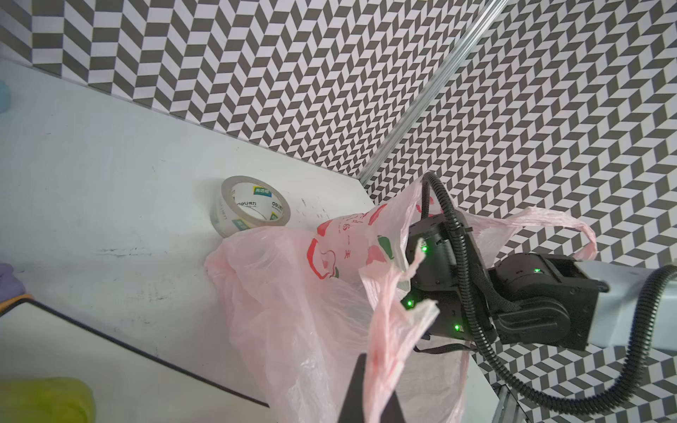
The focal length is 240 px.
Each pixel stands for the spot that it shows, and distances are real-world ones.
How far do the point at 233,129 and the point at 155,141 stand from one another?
0.596 ft

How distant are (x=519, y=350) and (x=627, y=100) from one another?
57.2 centimetres

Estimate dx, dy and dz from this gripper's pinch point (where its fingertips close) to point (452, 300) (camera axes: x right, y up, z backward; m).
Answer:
(0.080, -0.007, -0.115)

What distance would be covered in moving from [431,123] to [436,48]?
0.18 m

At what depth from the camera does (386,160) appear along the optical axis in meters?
0.83

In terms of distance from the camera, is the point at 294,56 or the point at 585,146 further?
the point at 585,146

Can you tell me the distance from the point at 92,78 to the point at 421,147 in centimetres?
72.1

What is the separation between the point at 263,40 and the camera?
43.6 centimetres

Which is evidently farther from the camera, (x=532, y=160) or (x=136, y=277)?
(x=532, y=160)

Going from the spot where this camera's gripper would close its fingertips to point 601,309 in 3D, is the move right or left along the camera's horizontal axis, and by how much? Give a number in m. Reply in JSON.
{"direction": "right", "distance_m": 0.179}

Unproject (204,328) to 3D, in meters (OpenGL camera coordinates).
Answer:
(-0.170, -0.099, -0.253)

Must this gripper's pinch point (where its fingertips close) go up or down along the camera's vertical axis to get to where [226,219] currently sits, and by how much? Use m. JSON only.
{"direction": "up", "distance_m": 0.064}

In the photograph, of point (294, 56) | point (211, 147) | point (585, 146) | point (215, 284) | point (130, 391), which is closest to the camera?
point (130, 391)

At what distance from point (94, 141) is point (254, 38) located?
291mm

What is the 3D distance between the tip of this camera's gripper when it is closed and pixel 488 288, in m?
0.14

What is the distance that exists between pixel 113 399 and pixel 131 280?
102 mm

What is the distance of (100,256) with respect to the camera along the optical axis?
23.4cm

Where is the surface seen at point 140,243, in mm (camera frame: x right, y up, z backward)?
(-250, -14, -265)

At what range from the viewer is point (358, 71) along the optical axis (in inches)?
22.43

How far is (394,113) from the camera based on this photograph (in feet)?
2.39

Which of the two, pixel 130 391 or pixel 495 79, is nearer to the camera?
pixel 130 391

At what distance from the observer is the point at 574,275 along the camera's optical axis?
7.74 inches

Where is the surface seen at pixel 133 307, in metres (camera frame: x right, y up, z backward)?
(-0.220, -0.069, -0.226)

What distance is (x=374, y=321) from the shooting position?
96 millimetres

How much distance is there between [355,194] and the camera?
2.457 feet

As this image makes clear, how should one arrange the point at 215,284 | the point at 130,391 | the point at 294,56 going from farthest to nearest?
the point at 294,56 → the point at 215,284 → the point at 130,391

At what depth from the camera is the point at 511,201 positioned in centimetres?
61.6
